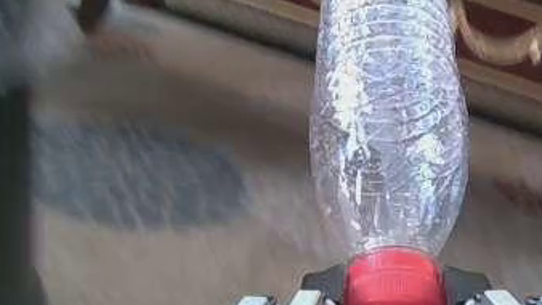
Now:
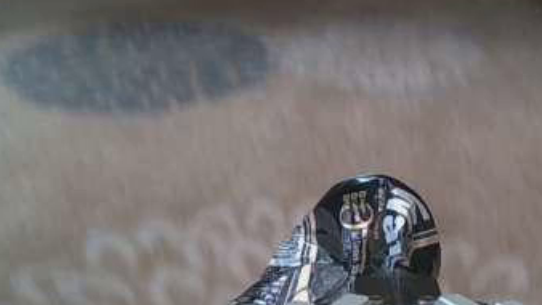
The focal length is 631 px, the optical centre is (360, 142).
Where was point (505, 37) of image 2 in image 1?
[464, 228]
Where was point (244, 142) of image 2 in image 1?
[189, 282]
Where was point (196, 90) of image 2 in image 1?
[165, 215]
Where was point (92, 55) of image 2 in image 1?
[88, 151]
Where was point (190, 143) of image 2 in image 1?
[141, 271]
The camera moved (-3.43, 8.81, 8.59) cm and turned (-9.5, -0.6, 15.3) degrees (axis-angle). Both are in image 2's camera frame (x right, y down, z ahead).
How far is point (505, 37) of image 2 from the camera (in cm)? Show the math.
Same point in image 1: (464, 228)
Lens distortion: small
Without the rotation = (464, 228) rotated by (9.5, 0.6, -15.3) degrees = (475, 93)
Disparity in y = 93 - 37 = 56 px
Pixels from centre = 93 - 142 = -49 px
Depth = (focal length × move down - pixels from centre × move ahead) / disparity = (631 × 8.81 - (-49) × 8.59) / 56 = (5559.11 - (-420.91)) / 56 = 5980.02 / 56 = 106.8 cm
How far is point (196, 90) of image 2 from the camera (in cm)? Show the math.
Same point in image 1: (165, 215)
Lens distortion: small
Without the rotation = (165, 215) rotated by (9.5, 0.6, -15.3) degrees = (186, 158)
Disparity in y = 158 - 90 = 68 px
Pixels from centre = 158 - 142 = 16 px
Depth = (focal length × move down - pixels from centre × move ahead) / disparity = (631 × 8.81 - 16 × 8.59) / 68 = (5559.11 - 137.44) / 68 = 5421.67 / 68 = 79.7 cm
